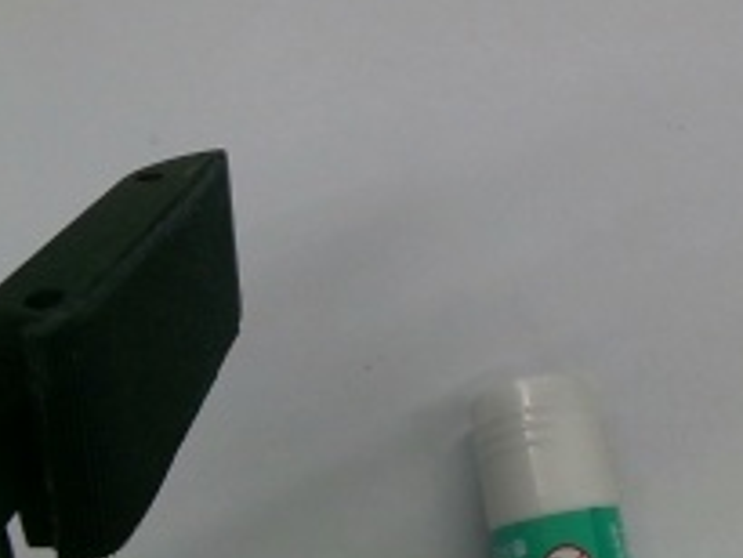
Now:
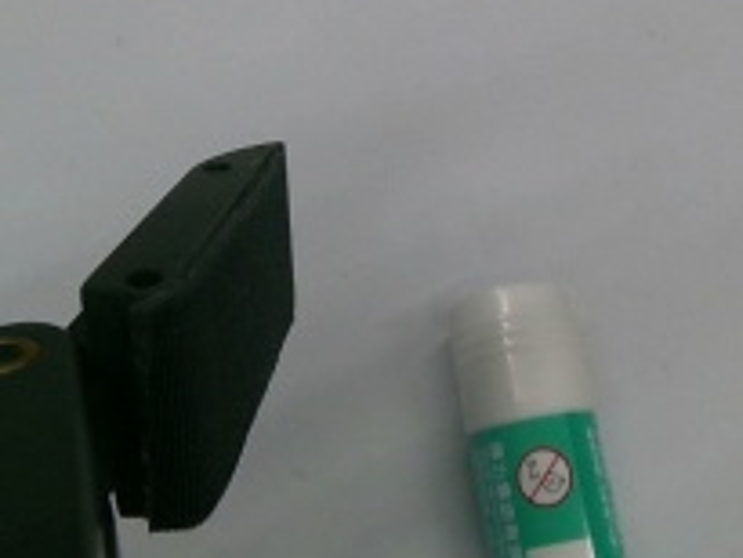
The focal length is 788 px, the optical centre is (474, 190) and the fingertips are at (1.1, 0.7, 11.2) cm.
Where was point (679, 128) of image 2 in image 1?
[699, 216]
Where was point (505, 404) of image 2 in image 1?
[528, 499]
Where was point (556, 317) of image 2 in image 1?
[577, 408]
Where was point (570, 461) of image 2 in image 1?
out of view
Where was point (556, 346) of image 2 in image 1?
[578, 438]
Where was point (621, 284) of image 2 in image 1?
[644, 375]
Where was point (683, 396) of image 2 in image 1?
[710, 491]
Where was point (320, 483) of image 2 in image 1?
out of view
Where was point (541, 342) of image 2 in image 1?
[563, 434]
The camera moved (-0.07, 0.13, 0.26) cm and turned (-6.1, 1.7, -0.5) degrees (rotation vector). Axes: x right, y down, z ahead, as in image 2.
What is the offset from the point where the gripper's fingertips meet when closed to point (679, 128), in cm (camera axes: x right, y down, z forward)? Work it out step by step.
In image 1: (699, 216)
Lens distortion: small
Corrected for the turn = (699, 216) rotated by (6.1, -1.7, 0.5) degrees = (674, 134)
Disparity in y = 134 - 128 = 6 px, too small to triangulate
Estimated depth ≈ 20.7 cm
Right of the camera = (x - centre x) · depth / focal length = (679 - 474) · 20.7 / 788 = 5.4 cm
Down from the camera = (y - centre y) · depth / focal length = (128 - 190) · 20.7 / 788 = -1.6 cm
From the fingertips = (right, down, depth) - fingertips = (5.4, -1.6, 20.7) - (1.1, 0.7, 11.2) = (4.3, -2.3, 9.5) cm
Between the fingers? no
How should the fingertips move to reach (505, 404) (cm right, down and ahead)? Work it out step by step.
In image 1: (528, 499)
Lens distortion: small
Corrected for the turn = (528, 499) rotated by (6.1, -1.7, 0.5) degrees = (501, 406)
Disparity in x = 501 - 505 = -4 px, too small to triangulate
Estimated depth ≈ 14.5 cm
Right of the camera = (x - centre x) · depth / focal length = (505 - 474) · 14.5 / 788 = 0.6 cm
Down from the camera = (y - centre y) · depth / focal length = (404 - 190) · 14.5 / 788 = 3.9 cm
From the fingertips = (right, down, depth) - fingertips = (0.6, 3.9, 14.5) - (1.1, 0.7, 11.2) = (-0.5, 3.2, 3.3) cm
Between the fingers? no
